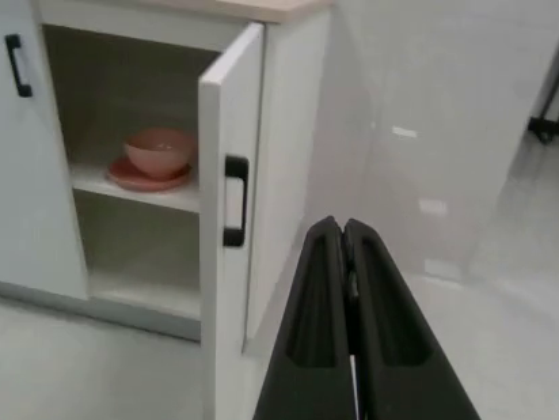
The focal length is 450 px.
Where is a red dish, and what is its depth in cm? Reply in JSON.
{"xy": [130, 178], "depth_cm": 90.6}
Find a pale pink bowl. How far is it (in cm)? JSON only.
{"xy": [160, 147], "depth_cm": 96.9}
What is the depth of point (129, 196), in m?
0.89
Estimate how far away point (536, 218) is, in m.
1.81
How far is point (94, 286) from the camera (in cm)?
106.0
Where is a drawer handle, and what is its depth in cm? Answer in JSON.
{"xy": [12, 40], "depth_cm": 72.2}
